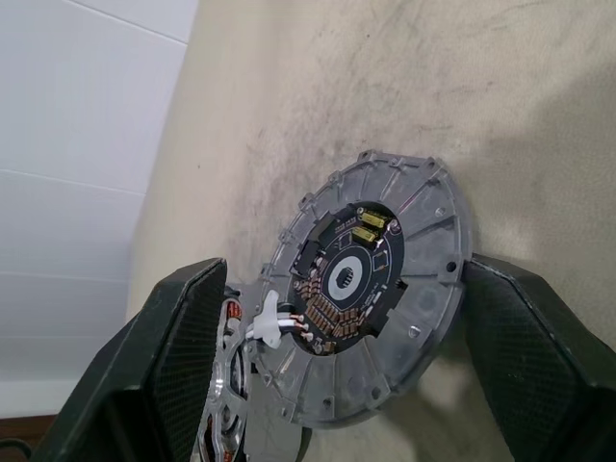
Let me know the depth of the point at 405,215. I need it in m. -> Approximately 0.110 metres
Let me know the depth of the point at 533,176. I need it in m. -> Approximately 0.089 metres
Let me know the depth of the point at 378,292. I need it in m. -> Approximately 0.110 metres
Let me know the depth of the point at 373,325. I need it in m. -> Approximately 0.107 metres
Let me know the depth of the point at 545,190. I need it in m. -> Approximately 0.086 metres
Let me know the depth of the point at 479,220. I need it in m. -> Approximately 0.098 metres
What's the z-distance of the point at 473,355 from the camera, in m? -> Approximately 0.090 metres
